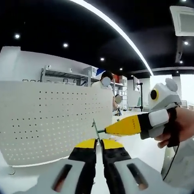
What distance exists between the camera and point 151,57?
3089 mm

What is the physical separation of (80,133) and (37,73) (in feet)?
8.568

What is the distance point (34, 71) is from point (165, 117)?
2.921m

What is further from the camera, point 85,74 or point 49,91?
point 85,74

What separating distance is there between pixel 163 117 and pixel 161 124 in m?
0.011

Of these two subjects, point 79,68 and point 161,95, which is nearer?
point 161,95

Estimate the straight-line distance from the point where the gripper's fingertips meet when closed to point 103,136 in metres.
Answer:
0.478

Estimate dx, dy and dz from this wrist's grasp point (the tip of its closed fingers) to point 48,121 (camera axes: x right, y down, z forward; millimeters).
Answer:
(-199, 49, 181)

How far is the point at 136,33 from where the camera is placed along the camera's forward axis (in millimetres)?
1886

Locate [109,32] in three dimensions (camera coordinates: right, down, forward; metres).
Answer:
(0.388, -1.978, 2.073)

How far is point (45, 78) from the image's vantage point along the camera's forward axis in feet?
7.597

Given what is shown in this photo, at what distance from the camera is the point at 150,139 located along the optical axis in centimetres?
49.5

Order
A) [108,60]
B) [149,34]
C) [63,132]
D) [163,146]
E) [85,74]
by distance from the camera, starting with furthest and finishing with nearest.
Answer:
[108,60] > [85,74] > [149,34] > [63,132] > [163,146]

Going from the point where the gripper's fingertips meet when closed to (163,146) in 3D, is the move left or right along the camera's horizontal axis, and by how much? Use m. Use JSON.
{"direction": "right", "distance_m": 0.139}

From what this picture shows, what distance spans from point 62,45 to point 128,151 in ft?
10.828

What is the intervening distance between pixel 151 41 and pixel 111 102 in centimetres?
308.6

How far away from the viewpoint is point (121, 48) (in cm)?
290.9

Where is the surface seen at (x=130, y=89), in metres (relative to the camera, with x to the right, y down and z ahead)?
(2.226, -0.501, 5.330)

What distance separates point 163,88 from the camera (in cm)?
13.7

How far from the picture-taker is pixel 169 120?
3.96 inches

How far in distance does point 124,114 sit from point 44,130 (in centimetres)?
155.5

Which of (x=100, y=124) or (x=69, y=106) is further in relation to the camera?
(x=100, y=124)

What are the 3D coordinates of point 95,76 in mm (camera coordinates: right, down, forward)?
(-69, -773, 3178)

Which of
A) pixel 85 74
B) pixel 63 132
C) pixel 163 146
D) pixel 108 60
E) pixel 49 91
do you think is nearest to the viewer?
pixel 163 146

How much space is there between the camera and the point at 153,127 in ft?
0.316

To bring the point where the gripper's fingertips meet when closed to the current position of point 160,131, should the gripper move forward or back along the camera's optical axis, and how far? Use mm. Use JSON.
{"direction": "back", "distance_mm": 22}

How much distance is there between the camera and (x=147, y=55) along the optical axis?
3.089 m
